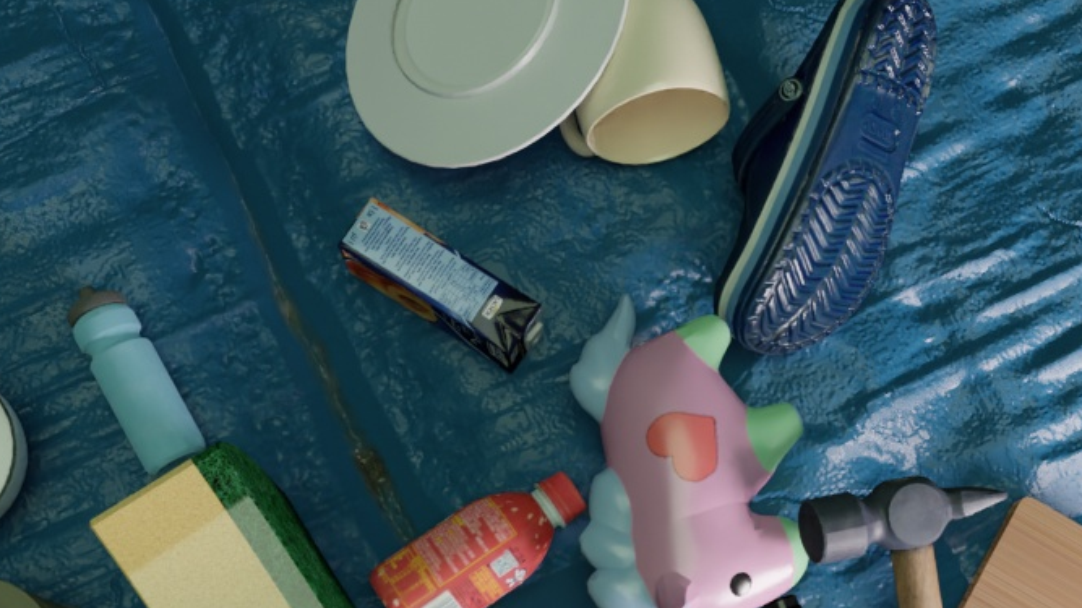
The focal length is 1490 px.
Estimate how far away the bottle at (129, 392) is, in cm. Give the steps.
Opposite edges: (83, 288), (178, 463)
Real span ~ 12.6 cm
Span in the image = sqrt((178 - 83)**2 + (463 - 288)**2) = 199 px
Depth = focal length * real span / span in the image = 1490 * 12.6 / 199 = 94.3 cm
